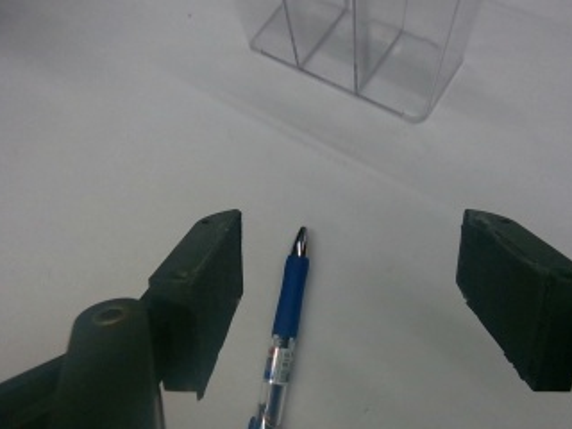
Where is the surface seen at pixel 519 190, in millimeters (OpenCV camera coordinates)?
(122, -13, 194)

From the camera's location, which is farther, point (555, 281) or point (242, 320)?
point (242, 320)

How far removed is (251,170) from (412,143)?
0.093m

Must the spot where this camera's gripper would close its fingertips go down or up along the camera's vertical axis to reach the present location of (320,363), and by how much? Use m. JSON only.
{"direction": "down", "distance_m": 0.065}

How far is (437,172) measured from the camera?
20.6 centimetres

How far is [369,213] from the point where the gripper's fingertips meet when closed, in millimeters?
97

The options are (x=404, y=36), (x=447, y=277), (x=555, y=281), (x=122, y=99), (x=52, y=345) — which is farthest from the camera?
(x=122, y=99)

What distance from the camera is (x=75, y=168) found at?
249 mm

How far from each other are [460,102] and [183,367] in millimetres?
211

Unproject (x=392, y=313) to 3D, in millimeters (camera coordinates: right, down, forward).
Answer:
(52, 48, 185)

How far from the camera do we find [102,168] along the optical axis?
9.65 inches

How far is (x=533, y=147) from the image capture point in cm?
20.0

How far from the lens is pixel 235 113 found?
242 mm

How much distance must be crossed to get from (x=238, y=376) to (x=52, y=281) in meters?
0.119

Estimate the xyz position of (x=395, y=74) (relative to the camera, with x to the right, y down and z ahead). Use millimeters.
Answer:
(67, -85, 231)

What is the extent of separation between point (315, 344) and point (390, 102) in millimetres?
142

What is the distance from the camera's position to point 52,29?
0.298 metres

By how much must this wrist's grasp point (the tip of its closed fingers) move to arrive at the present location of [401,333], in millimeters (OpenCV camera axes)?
(38, 50, 70)

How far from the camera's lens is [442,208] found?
0.198 meters

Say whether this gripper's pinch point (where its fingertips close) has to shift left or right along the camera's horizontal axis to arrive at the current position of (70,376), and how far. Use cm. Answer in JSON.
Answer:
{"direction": "left", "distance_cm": 4.7}

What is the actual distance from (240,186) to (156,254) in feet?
0.193

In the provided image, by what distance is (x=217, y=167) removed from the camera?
231 mm

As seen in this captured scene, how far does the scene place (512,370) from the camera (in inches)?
6.57

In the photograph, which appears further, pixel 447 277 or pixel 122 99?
pixel 122 99

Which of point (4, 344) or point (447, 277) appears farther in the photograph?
point (4, 344)

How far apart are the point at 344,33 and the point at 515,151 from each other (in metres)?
0.130

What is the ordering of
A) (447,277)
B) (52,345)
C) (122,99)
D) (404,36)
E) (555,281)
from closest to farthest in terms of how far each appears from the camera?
(555,281), (447,277), (52,345), (404,36), (122,99)
